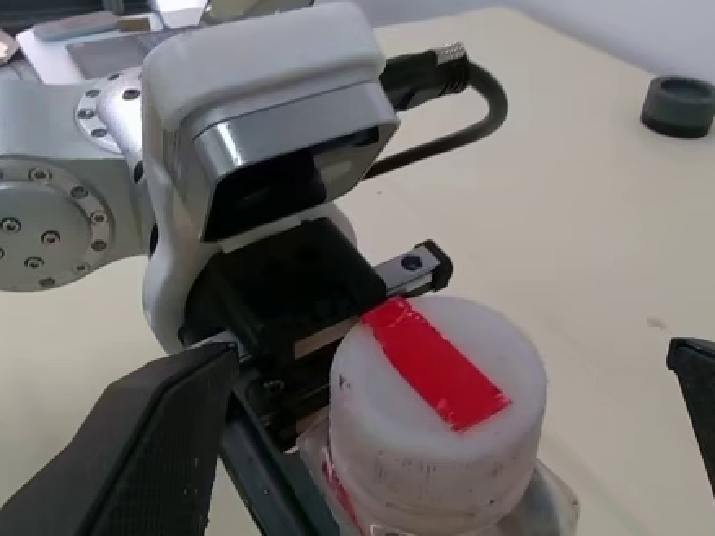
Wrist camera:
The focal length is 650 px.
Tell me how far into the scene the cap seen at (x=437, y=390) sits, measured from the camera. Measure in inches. 4.3
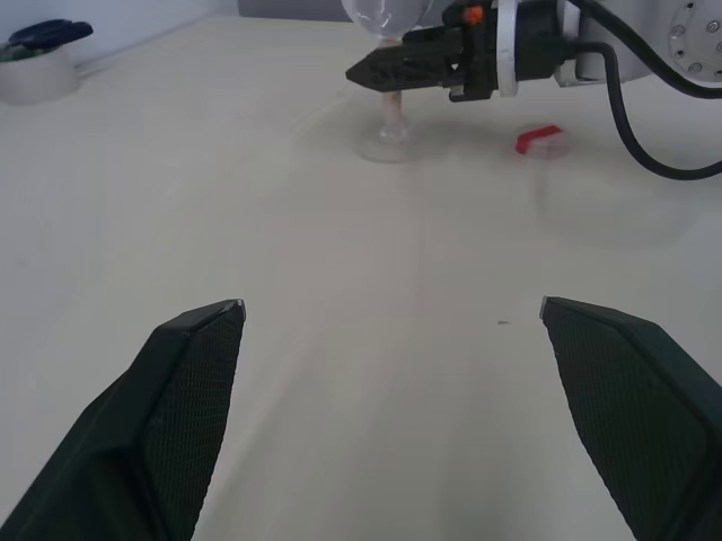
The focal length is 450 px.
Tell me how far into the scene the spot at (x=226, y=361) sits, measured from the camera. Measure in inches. 3.6
